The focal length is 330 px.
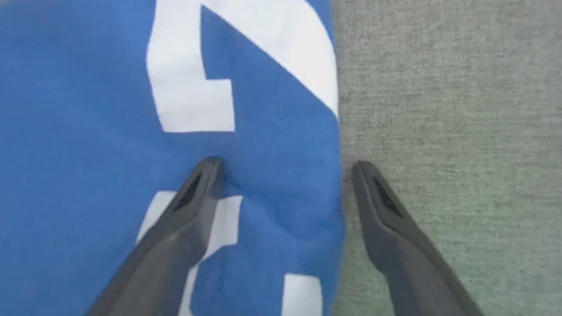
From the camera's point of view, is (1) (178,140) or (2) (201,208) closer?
(2) (201,208)

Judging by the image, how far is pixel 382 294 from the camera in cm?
9.5

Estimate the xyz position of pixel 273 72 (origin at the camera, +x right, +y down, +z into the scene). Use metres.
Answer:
(-0.002, -0.025, 0.095)

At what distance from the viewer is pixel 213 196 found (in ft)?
0.315

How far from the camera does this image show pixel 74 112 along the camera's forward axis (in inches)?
4.37

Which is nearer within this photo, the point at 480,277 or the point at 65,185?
the point at 480,277

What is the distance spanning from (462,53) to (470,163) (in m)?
0.030

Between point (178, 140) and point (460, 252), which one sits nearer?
point (460, 252)

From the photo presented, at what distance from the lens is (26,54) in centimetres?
11.1

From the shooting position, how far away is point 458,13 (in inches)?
3.50

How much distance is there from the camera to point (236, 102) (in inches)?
3.98

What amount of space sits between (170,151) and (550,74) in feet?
0.361

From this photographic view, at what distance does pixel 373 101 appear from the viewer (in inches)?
3.72

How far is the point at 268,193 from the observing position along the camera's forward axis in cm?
10.1

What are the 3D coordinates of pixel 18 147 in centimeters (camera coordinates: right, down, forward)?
(-9.1, -0.3, 11.3)

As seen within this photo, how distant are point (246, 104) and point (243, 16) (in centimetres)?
2.6

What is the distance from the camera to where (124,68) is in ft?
0.346

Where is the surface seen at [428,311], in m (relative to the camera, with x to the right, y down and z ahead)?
(0.027, 0.029, 0.064)

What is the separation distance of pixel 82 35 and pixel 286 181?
8.3 cm

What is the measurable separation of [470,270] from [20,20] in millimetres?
160

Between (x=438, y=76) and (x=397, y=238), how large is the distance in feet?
0.147
